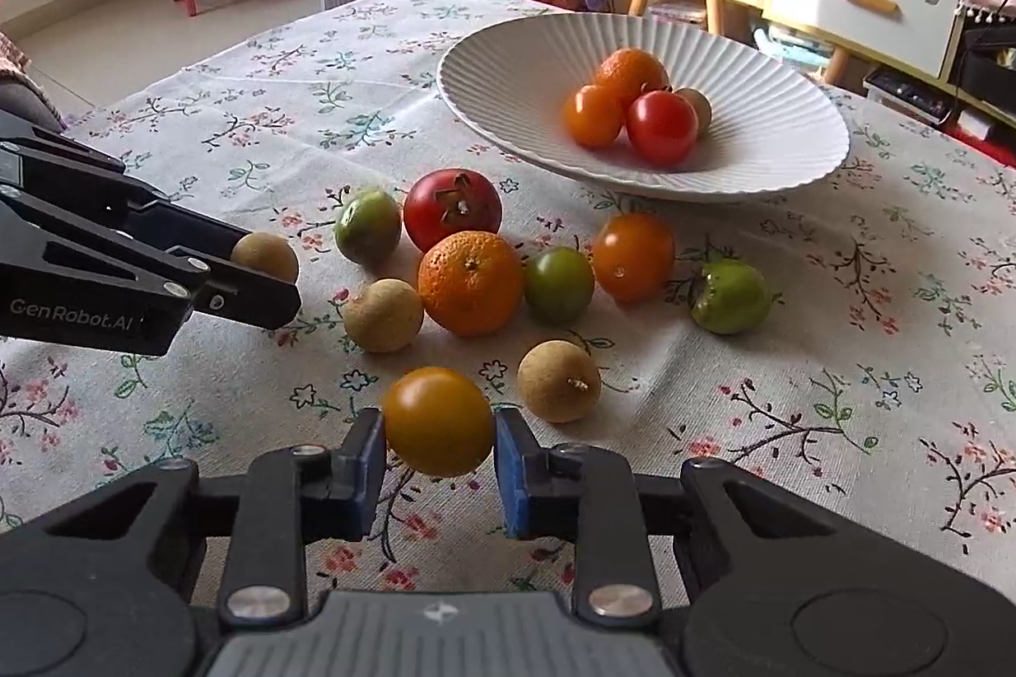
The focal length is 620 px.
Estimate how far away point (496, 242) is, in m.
0.163
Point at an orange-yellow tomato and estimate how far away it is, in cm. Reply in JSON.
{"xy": [440, 422], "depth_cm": 11.3}
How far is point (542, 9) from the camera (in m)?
0.379
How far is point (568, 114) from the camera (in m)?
0.226
